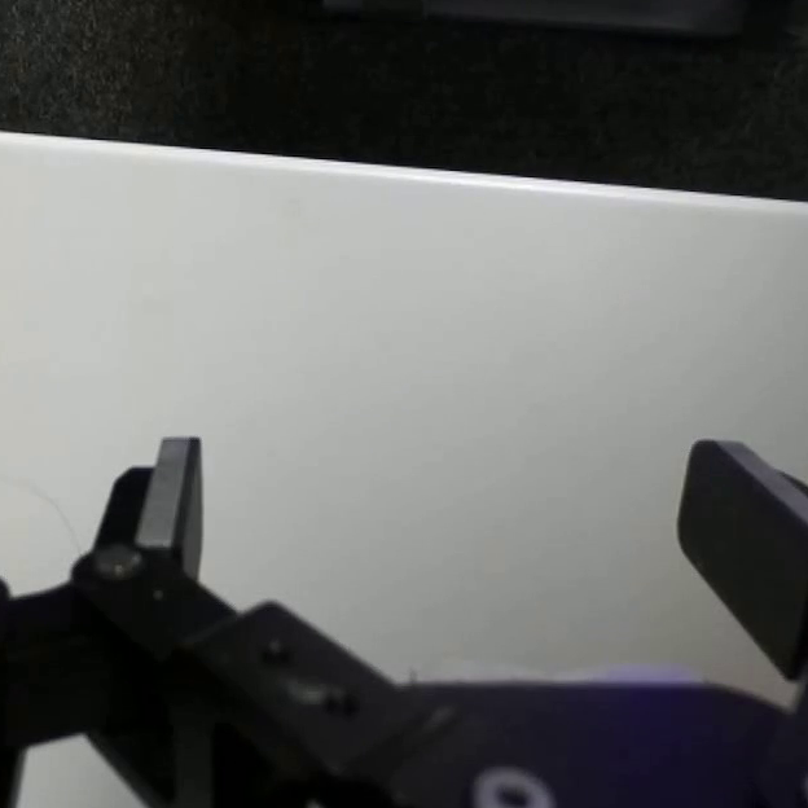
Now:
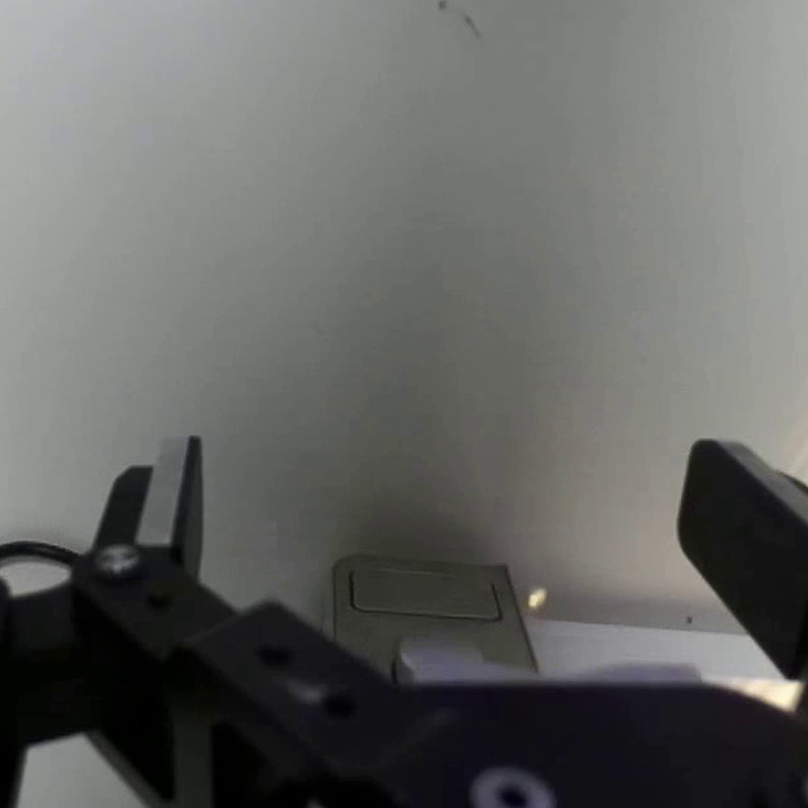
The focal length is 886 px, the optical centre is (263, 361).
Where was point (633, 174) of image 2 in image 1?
out of view
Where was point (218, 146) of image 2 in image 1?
[619, 469]
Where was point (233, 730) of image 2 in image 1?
on the gripper
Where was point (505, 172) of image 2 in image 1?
out of view
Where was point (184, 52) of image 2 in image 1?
[597, 368]
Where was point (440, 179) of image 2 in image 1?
out of view
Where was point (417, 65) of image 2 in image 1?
out of view
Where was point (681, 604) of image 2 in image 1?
out of view
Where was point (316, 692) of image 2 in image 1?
on the gripper
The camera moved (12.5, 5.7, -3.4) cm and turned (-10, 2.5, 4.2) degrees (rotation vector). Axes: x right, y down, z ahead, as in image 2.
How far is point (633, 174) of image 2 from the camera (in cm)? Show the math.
In image 1: out of view, so can't triangulate
Estimated depth ≈ 33.3 cm
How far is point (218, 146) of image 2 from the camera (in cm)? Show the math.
In image 1: (619, 469)
Lens distortion: small
Corrected for the turn = (619, 469) rotated by (10, -2.5, -4.2) degrees = (575, 289)
Shift in x = 575 − 218 = 357 px
Pixels from centre = 575 − 263 = 312 px
Depth = (focal length × move right − pixels from centre × move ahead) / shift = (886 × 12.5 − 312 × (-3.4)) / 357 = (11075 − (-1060.8)) / 357 = 12135.8 / 357 = 34.0 cm
